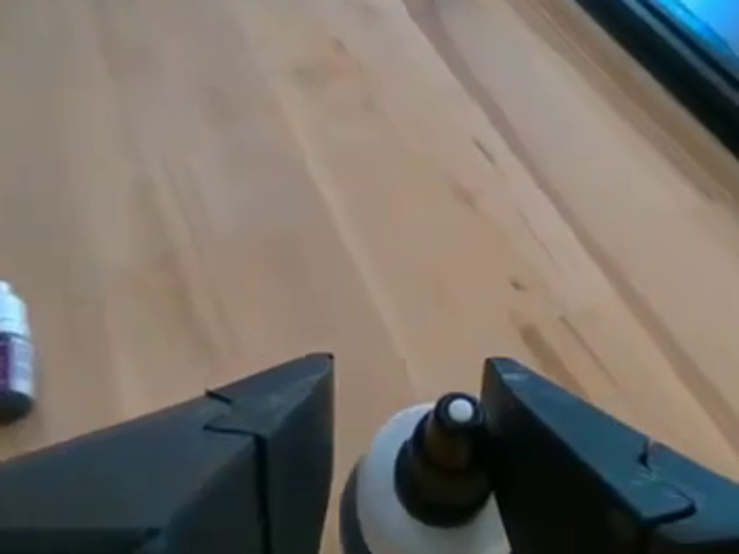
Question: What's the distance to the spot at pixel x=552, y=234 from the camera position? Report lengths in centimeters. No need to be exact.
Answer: It's 27 cm away.

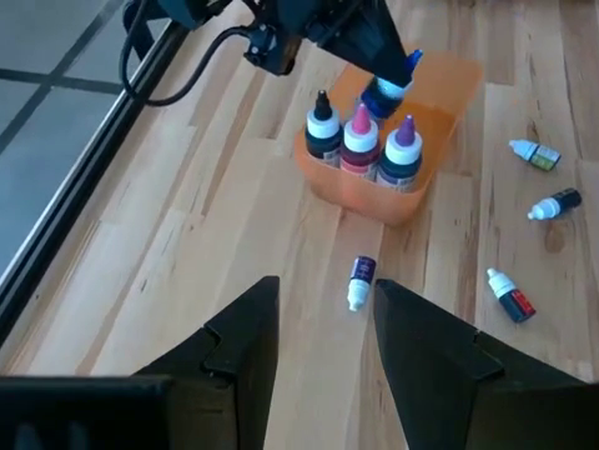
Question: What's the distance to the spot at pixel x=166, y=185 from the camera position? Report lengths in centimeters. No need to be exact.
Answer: It's 44 cm away.

